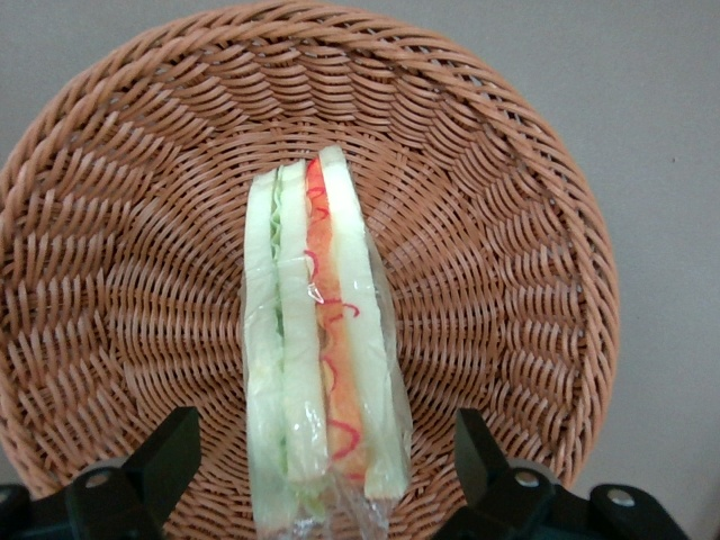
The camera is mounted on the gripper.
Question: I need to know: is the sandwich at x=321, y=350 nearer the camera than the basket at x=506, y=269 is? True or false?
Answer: True.

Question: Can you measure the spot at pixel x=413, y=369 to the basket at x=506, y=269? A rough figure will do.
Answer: ~0.07 m.

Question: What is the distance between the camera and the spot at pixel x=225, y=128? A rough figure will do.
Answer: ~0.22 m.

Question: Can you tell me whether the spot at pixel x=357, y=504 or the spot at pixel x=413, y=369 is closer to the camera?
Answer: The spot at pixel x=357, y=504.

